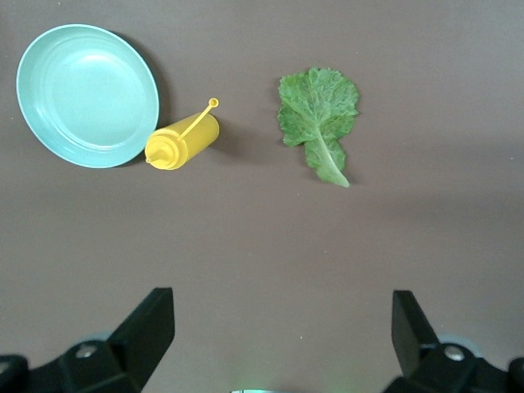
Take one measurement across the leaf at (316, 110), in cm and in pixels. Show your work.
True size ≈ 13.8 cm
Edge pixels: (310, 167), (322, 69)
Size in the image = √((322 − 310)² + (167 − 69)²) = 99 px
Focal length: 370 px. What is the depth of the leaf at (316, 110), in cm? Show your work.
Distance from the camera = focal length × true size / size in the image = 370 × 13.8 / 99 = 51.6 cm
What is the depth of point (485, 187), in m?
0.557
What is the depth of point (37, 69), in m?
0.515
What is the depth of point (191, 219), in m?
0.584
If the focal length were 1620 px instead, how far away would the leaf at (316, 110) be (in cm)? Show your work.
Distance from the camera = focal length × true size / size in the image = 1620 × 13.8 / 99 = 225.8 cm
